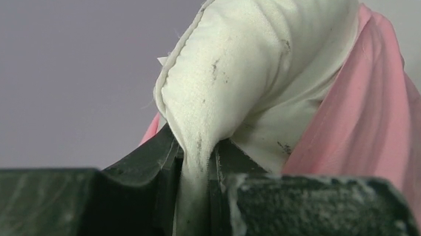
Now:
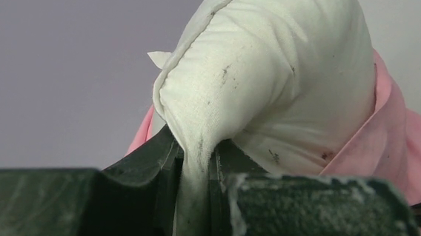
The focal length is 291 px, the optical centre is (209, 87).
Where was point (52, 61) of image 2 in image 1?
[65, 83]
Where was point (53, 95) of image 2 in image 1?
[64, 116]
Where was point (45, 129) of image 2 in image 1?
[55, 149]
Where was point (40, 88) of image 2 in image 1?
[52, 109]
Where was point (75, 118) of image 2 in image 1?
[84, 138]
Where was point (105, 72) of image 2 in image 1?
[114, 94]
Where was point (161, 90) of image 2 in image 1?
moved
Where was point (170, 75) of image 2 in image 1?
moved
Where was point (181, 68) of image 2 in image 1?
moved
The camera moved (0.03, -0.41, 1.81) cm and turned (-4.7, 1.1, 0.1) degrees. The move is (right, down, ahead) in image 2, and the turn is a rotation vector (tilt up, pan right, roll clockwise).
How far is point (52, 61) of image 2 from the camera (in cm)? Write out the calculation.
Same point in image 1: (65, 83)
Lens distortion: small
Corrected for the turn = (65, 83) rotated by (4.7, -1.1, -0.1) degrees = (57, 59)
Shift in x = 57 - 52 = 5 px, too small to triangulate
Depth ≈ 53.9 cm
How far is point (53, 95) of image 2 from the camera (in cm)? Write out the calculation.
Same point in image 1: (64, 116)
Lens distortion: small
Corrected for the turn = (64, 116) rotated by (4.7, -1.1, -0.1) degrees = (58, 92)
Shift in x = 58 - 53 = 5 px, too small to triangulate
Depth ≈ 56.8 cm
